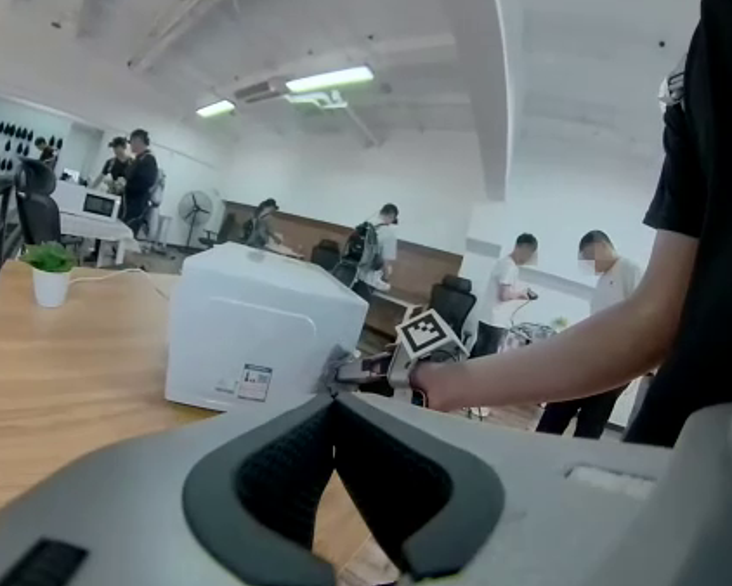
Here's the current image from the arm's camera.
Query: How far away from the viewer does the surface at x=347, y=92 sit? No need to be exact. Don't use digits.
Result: Three hundred eleven centimetres
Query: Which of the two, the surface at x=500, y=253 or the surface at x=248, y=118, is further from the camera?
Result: The surface at x=248, y=118
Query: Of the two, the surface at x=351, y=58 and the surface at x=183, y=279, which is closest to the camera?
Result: The surface at x=183, y=279
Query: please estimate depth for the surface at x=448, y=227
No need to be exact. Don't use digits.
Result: Three hundred thirty-six centimetres
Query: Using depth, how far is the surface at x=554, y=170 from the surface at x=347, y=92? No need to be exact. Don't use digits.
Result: Two hundred ninety-five centimetres
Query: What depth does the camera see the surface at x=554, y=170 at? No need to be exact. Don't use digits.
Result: Two hundred seventy-one centimetres
